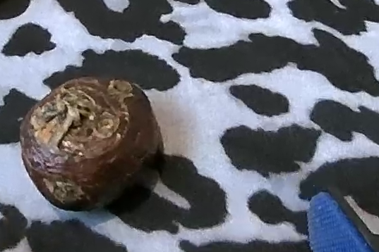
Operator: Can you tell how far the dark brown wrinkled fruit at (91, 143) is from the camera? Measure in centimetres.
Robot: 11.5
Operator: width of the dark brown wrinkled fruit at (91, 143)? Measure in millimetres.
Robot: 40
